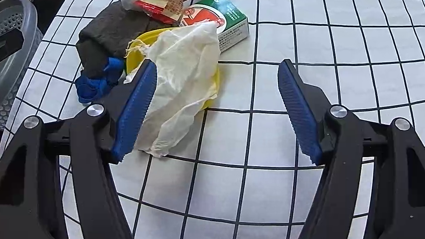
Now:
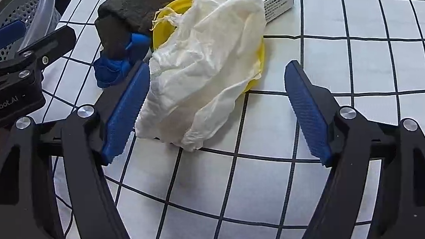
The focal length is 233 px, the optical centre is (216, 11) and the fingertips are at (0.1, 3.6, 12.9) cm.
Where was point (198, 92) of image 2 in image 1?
[163, 109]
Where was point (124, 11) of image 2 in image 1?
[102, 38]
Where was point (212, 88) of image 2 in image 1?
[174, 106]
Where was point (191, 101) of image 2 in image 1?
[157, 116]
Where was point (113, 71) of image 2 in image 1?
[92, 89]
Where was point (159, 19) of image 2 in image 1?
[131, 48]
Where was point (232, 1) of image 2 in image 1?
[191, 35]
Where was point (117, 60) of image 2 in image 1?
[95, 79]
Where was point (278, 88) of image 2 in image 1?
[233, 106]
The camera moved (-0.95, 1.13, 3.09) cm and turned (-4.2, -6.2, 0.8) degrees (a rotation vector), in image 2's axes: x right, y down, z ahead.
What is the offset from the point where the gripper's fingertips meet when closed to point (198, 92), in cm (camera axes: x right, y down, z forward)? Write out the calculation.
Same point in image 1: (163, 109)
Lens distortion: too large to triangulate
Estimated depth ≈ 12.1 cm
Right of the camera ≈ -1.0 cm
Down from the camera ≈ 4.4 cm
Offset = (right, down, depth) − fingertips = (-1.0, 4.4, 12.1) − (0.1, 3.6, 12.9) = (-1.1, 0.8, -0.8) cm
Between the fingers? yes
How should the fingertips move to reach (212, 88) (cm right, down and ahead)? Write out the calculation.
Same point in image 1: (174, 106)
Lens distortion: too large to triangulate
Estimated depth ≈ 12.5 cm
Right of the camera ≈ -0.2 cm
Down from the camera ≈ 4.4 cm
Offset = (right, down, depth) − fingertips = (-0.2, 4.4, 12.5) − (0.1, 3.6, 12.9) = (-0.3, 0.8, -0.4) cm
Between the fingers? yes
